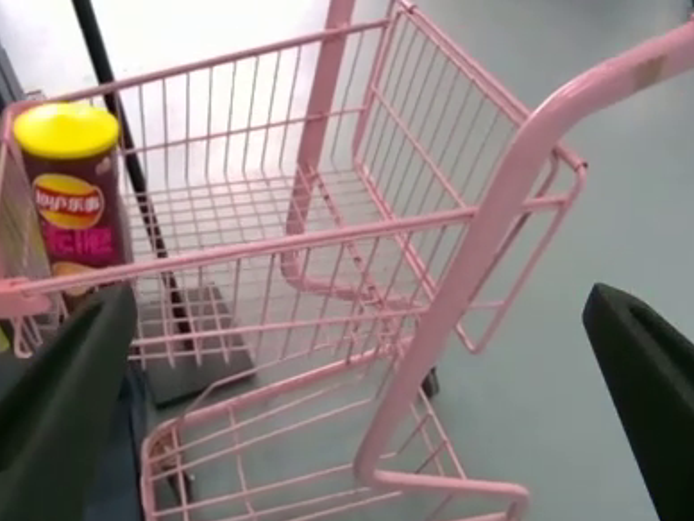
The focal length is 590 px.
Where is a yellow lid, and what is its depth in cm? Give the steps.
Position in the image: (61, 131)
Edges: (13, 130), (118, 130)
Apparent size = 118 - 13 = 105 px
Physical size ~ 7.0 cm
Distance from the camera = focal length * physical size / apparent size = 590 * 7.0 / 105 = 39.3 cm
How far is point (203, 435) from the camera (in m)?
1.110
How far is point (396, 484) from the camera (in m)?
0.706
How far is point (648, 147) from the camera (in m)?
1.781
